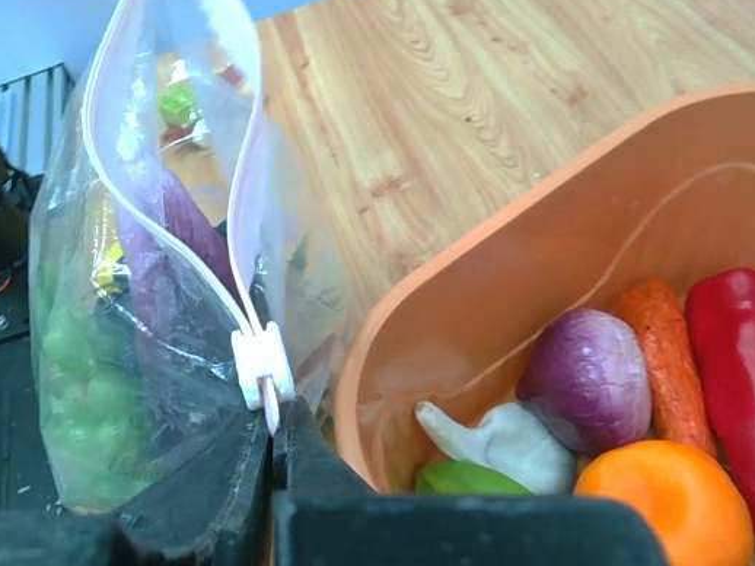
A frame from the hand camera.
### hey, is the red pepper at pixel column 735, row 302 to the right of the gripper right now? Reply YES or NO.
YES.

### Along the horizontal axis of the image, is the red pepper at pixel column 735, row 302 left or right of the white zipper slider at pixel column 264, row 369?
right

### Okay, so there's the white zipper slider at pixel column 264, row 369. Is the red pepper at pixel column 735, row 302 closer to the camera than that, or farther?
farther

